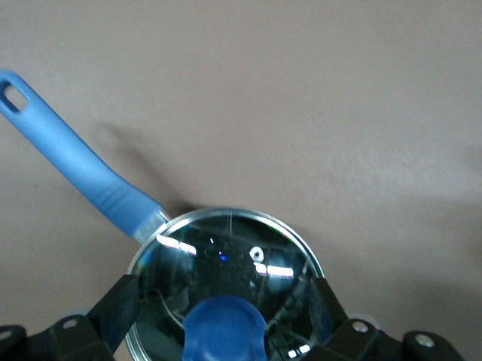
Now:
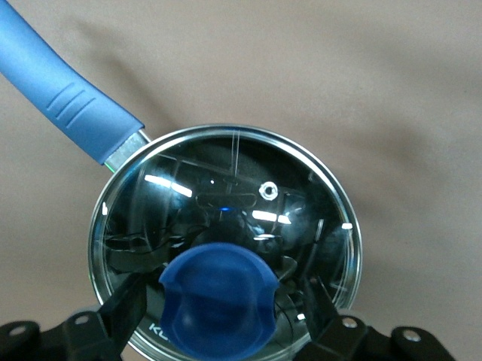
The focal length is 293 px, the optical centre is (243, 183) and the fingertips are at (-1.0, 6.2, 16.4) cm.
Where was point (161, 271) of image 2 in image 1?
[177, 319]
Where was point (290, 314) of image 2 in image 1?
[283, 352]
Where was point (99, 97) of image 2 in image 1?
[130, 189]
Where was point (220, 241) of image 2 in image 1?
[222, 293]
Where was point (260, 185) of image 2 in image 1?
[251, 248]
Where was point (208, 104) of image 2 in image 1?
[209, 181]
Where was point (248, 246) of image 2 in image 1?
[243, 296]
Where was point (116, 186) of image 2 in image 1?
[144, 254]
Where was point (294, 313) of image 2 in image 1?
[286, 350]
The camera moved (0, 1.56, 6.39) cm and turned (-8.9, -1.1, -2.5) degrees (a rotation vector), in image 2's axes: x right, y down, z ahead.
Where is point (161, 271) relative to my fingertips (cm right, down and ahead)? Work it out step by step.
Match in image 1: (177, 319)
Lens distortion: small
Without the rotation = (177, 319) rotated by (8.9, 1.1, 2.5) degrees = (182, 264)
Parallax in x = 182 - 161 = 21 px
Pixels from centre = 182 - 243 = -61 px
Depth = (focal length × move right - pixels from centre × move ahead) / parallax = (293 × 0 - (-61) × 6.39) / 21 = (0 - (-389.79)) / 21 = 389.79 / 21 = 18.6 cm
Right of the camera = (x - centre x) × depth / focal length = (161 - 243) × 18.6 / 293 = -5.2 cm
Down from the camera = (y - centre y) × depth / focal length = (271 - 183) × 18.6 / 293 = 5.6 cm
From the fingertips = (right, down, depth) - fingertips = (-5.2, 5.6, 18.6) - (-1.0, 6.2, 16.4) = (-4.2, -0.6, 2.2) cm
Between the fingers? no
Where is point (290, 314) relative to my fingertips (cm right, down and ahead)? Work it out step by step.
Match in image 1: (283, 352)
Lens distortion: small
Without the rotation = (283, 352) rotated by (8.9, 1.1, 2.5) degrees = (280, 298)
Parallax in y = 298 - 314 = -16 px
Pixels from centre = 298 - 183 = 115 px
Depth = (focal length × move down - pixels from centre × move ahead) / parallax = (293 × 1.56 - 115 × 6.39) / (-16) = (457.08 - 734.85) / (-16) = -277.77 / (-16) = 17.4 cm
Right of the camera = (x - centre x) × depth / focal length = (290 - 243) × 17.4 / 293 = 2.8 cm
Down from the camera = (y - centre y) × depth / focal length = (314 - 183) × 17.4 / 293 = 7.8 cm
From the fingertips = (right, down, depth) - fingertips = (2.8, 7.8, 17.4) - (-1.0, 6.2, 16.4) = (3.8, 1.6, 1.0) cm
Between the fingers? maybe
